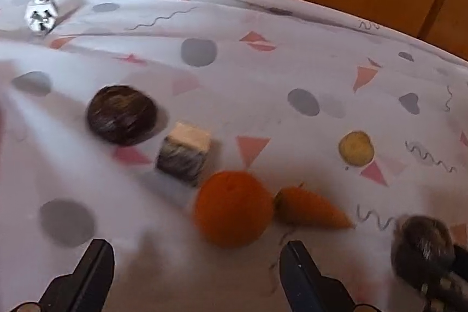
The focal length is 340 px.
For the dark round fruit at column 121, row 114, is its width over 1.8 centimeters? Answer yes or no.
Yes.
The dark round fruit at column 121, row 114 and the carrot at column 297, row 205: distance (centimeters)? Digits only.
11.5
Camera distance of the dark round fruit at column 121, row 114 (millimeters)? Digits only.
195
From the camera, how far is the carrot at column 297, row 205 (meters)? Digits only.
0.181
